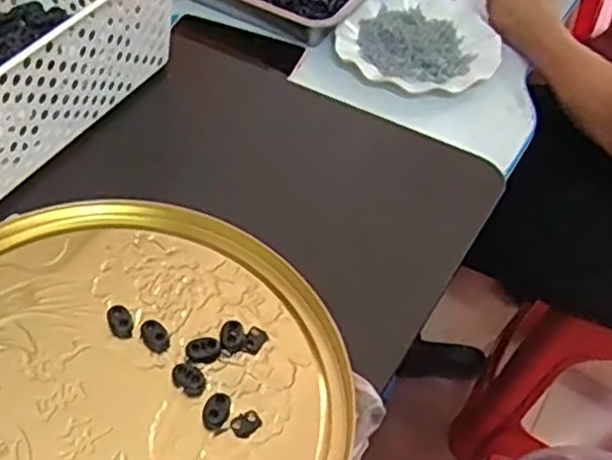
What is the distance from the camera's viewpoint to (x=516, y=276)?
100.8 centimetres

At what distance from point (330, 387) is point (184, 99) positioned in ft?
1.115

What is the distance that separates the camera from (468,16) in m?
0.935

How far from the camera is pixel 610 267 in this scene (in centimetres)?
90.5

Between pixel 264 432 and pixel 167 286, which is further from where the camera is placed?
pixel 167 286

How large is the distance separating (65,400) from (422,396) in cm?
108.5

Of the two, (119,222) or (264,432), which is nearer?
(264,432)

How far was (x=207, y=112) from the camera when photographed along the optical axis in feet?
2.189

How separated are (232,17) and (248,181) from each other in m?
0.311

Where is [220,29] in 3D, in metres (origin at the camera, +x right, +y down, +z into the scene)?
(-0.109, -0.248, 0.913)

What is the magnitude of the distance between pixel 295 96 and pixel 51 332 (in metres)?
0.316

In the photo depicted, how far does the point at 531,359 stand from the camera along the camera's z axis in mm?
1062

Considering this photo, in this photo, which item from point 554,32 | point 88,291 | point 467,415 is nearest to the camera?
point 88,291

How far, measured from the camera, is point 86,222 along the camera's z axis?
507 mm

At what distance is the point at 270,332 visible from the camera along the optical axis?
46.3cm

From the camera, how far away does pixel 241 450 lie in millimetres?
407

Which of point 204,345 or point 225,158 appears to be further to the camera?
point 225,158

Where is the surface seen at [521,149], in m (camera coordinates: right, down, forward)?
(0.220, -0.082, 0.801)

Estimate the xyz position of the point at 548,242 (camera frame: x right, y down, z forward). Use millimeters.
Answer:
(288, 18, 923)

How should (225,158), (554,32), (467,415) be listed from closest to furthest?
(225,158), (554,32), (467,415)

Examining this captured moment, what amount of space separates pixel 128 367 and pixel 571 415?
1138 mm

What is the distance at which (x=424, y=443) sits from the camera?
1.472 m

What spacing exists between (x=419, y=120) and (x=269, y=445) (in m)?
0.513
